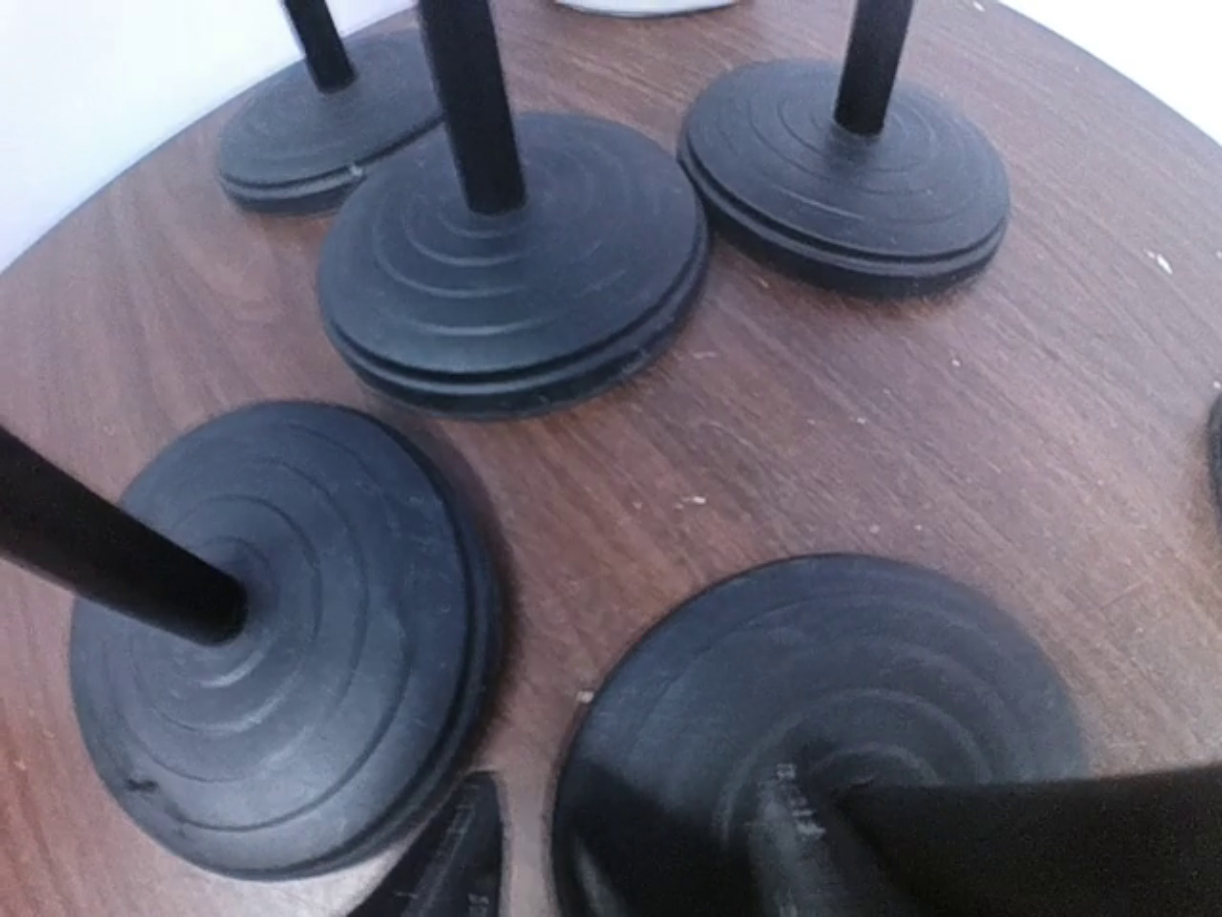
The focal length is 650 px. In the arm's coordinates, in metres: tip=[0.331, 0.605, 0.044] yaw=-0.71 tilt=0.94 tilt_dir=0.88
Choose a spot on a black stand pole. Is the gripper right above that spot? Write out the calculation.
Black stand pole: at (62, 530)
Where the gripper would land: (635, 800)
Offset right in the picture ~ -0.077 m
Offset up in the picture ~ 0.026 m
Picture right, in the arm's axes = (cos(yaw), sin(yaw)) = (cos(-0.71), sin(-0.71)) = (0.758, -0.652)
Picture up, in the arm's axes = (-sin(yaw), cos(yaw)) = (0.652, 0.758)
Move = offset right * picture right + offset up * picture up = -0.077 * (0.758, -0.652) + 0.026 * (0.652, 0.758) = (-0.041, 0.070) m
New position = tip + move = (0.331, 0.605) + (-0.041, 0.070) = (0.290, 0.675) m
Distance to move = sqrt((-0.041)**2 + 0.070**2) = 0.081 m
Lined up (within 0.02 m)? 0.081 >= 0.02, so no
